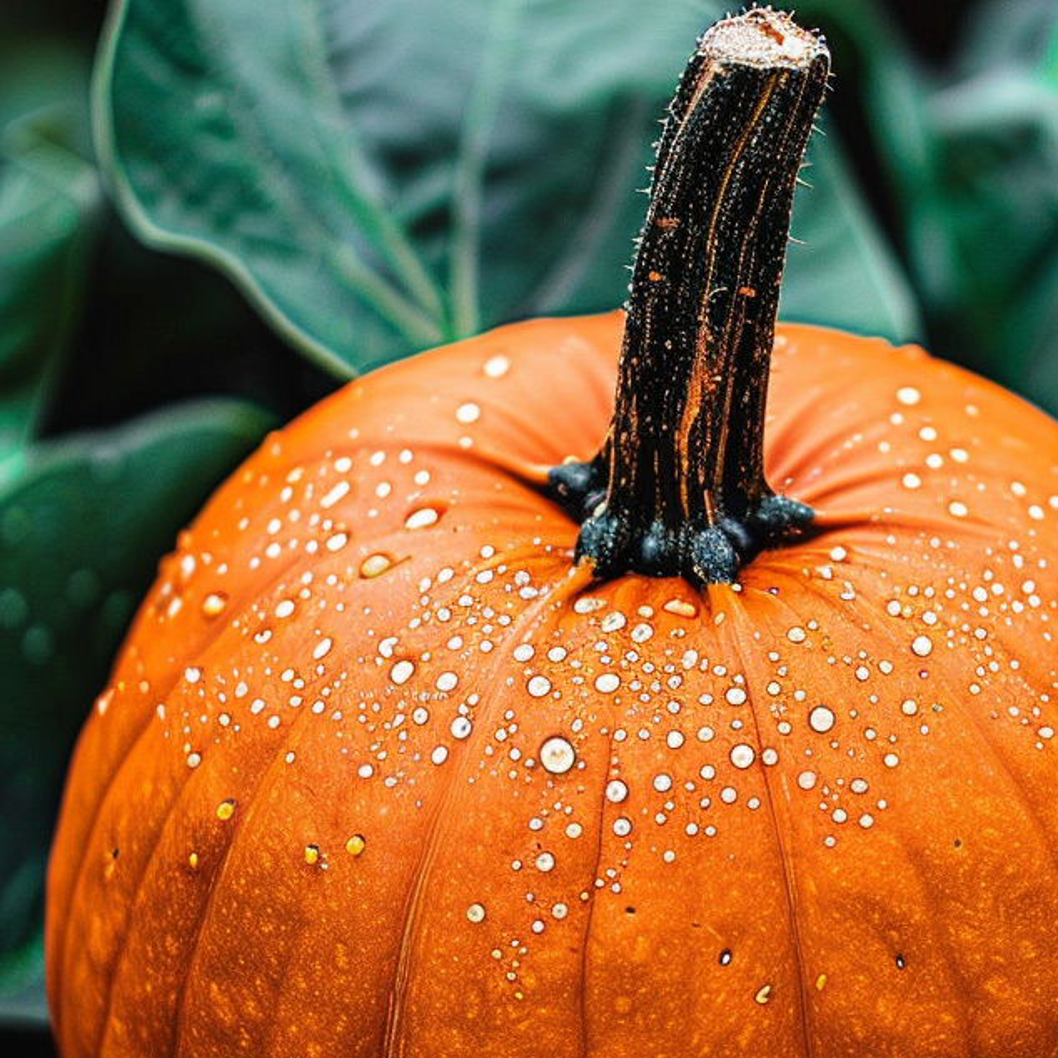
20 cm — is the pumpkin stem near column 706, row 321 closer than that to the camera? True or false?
false
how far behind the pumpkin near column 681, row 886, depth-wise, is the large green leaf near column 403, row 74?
Something like 16.5 cm.
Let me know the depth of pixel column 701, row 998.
It's about 39.8 cm away.
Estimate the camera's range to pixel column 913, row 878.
Approximately 40.4 cm.
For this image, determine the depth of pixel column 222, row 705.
Approximately 42.4 cm.
